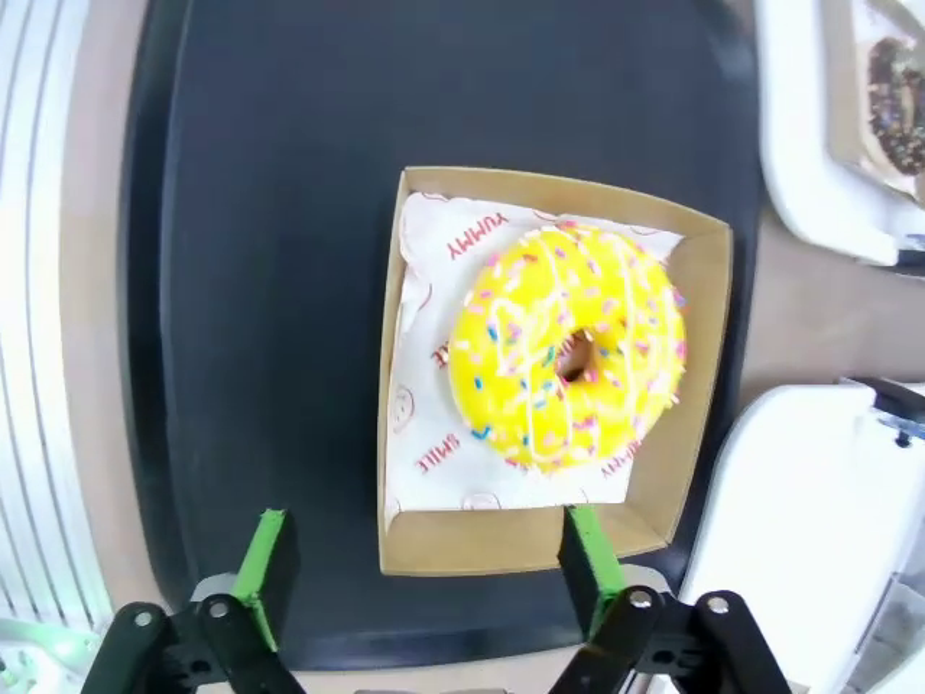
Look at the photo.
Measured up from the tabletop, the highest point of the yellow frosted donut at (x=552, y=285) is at 4 centimetres.
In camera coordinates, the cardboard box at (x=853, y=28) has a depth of 19 centimetres.
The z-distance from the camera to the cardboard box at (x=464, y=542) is 20 centimetres.
